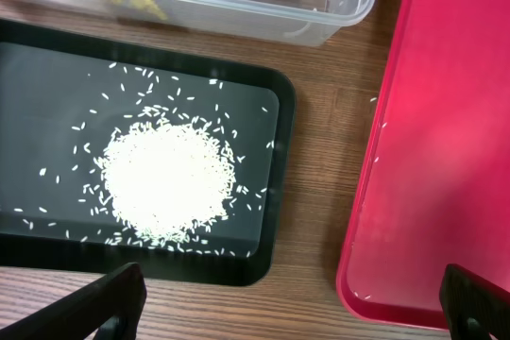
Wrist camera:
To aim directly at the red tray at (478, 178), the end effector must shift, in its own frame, down.
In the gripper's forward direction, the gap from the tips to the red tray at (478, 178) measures 0.22 metres.
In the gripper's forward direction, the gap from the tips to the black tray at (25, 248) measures 0.14 metres.
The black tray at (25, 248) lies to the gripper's left.
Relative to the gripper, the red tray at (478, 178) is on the right.
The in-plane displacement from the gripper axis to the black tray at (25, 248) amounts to 0.24 metres left and 0.11 metres down.
